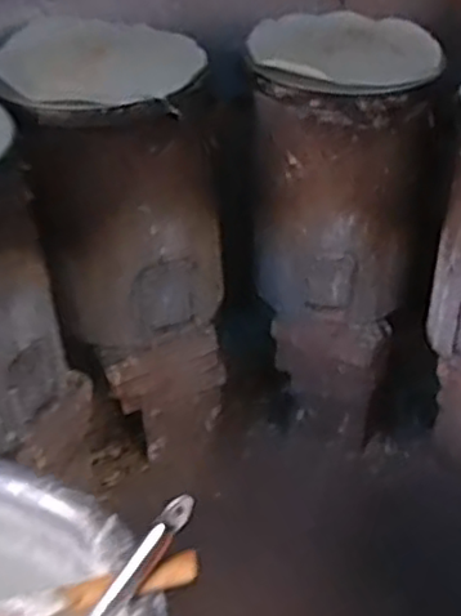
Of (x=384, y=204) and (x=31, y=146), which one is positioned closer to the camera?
(x=31, y=146)

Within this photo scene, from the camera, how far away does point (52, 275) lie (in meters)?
1.489

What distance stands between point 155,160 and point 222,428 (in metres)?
0.659

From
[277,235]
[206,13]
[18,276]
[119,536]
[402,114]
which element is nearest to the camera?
[119,536]

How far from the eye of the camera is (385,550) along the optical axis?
1.697 metres

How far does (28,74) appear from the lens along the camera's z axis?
141.2 cm

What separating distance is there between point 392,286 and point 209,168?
1.472 feet

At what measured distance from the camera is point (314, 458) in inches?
72.09

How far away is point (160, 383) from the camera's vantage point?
1.665 meters

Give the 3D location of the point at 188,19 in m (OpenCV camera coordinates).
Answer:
(-0.088, -0.640, 1.881)

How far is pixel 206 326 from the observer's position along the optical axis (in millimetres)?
1651

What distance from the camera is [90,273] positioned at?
1.506m

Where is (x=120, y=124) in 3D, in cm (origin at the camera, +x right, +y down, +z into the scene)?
(-17.7, -29.4, 135.2)

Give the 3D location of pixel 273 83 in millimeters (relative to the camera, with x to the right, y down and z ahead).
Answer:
(80, -391, 1440)

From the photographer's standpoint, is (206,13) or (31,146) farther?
(206,13)

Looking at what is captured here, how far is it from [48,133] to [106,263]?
0.264 meters

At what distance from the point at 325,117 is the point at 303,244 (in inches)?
10.32

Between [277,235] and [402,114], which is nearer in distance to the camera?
[402,114]

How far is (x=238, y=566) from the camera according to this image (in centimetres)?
169.2

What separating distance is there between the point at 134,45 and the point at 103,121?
23.7 cm

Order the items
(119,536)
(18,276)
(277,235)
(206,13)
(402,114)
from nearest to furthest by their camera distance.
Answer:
(119,536)
(18,276)
(402,114)
(277,235)
(206,13)

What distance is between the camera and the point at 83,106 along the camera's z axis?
1336mm

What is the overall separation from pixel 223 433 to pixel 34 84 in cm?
83.0
